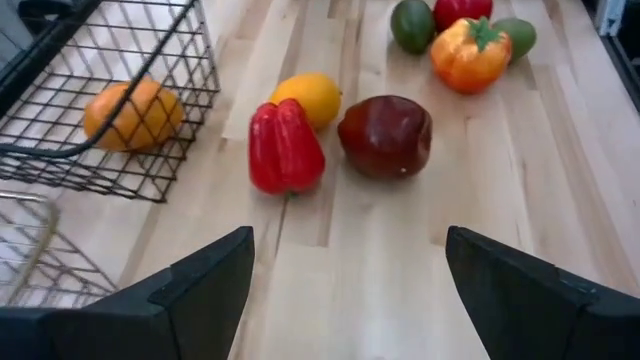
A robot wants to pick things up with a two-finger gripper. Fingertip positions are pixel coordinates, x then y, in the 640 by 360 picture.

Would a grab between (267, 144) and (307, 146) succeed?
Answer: No

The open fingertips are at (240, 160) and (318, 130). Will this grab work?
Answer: Yes

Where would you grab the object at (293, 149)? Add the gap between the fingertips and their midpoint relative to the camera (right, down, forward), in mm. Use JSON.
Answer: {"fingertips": [[240, 144], [335, 146]], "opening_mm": 85, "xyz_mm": [-31, -33, 287]}

